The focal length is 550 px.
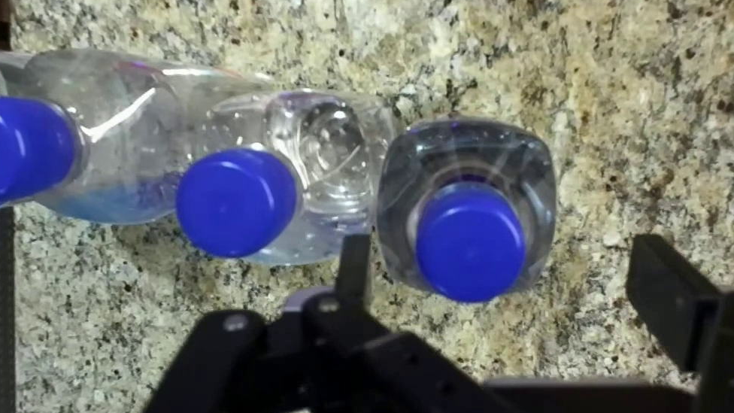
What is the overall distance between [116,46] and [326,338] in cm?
29.3

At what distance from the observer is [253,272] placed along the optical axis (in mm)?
352

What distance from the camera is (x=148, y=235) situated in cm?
35.8

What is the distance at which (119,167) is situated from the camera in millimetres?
192

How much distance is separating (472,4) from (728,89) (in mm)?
147

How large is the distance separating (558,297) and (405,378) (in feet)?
0.86

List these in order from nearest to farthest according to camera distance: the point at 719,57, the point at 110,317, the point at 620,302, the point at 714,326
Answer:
the point at 714,326
the point at 719,57
the point at 620,302
the point at 110,317

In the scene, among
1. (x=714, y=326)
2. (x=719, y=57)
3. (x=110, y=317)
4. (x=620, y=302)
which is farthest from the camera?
(x=110, y=317)

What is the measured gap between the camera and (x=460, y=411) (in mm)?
80

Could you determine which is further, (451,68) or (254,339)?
(451,68)

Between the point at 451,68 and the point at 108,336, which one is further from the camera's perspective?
the point at 108,336

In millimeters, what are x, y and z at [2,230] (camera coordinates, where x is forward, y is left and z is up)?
(1371, 862, -57)

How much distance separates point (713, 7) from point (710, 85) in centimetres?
4.0

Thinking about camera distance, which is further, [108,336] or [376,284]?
[108,336]

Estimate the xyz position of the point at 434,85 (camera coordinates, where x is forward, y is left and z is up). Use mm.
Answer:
(313, -39, 69)

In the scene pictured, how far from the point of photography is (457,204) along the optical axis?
0.14m

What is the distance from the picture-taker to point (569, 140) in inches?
12.08

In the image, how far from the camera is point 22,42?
34.7 cm

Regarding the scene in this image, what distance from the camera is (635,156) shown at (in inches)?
11.92

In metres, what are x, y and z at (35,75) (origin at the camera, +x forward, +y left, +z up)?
(0.196, 0.112, 0.045)

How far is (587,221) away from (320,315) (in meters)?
0.24

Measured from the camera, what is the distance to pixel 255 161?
154 mm

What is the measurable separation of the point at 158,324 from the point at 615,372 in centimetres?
29.1
